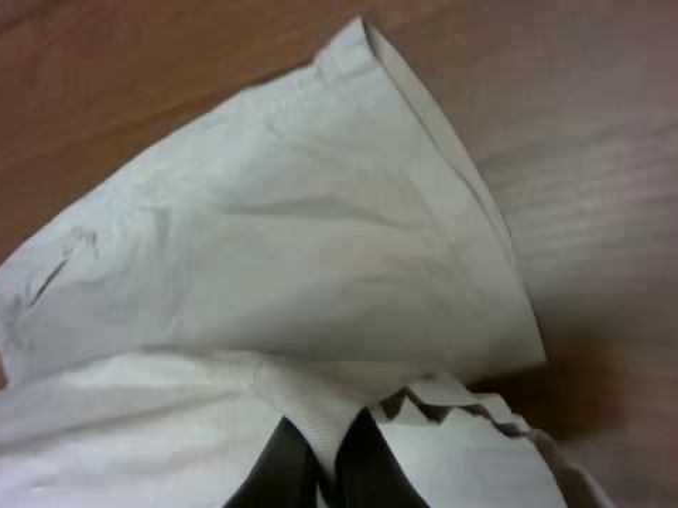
1. Which one is less deep in the scene, point column 389, row 332 or point column 260, row 201?
point column 389, row 332
2. Which one is less deep in the scene, point column 410, row 81 or point column 7, row 129?
point column 410, row 81
3. Which one is less deep in the scene, point column 585, row 225 or point column 353, row 280?
point column 585, row 225
4. What's the camera's distance to point column 321, row 232 (cm)?
33.7 cm
5. Could you work out the distance between point column 260, row 201 and point column 410, row 81 (cm)?
14.3 cm
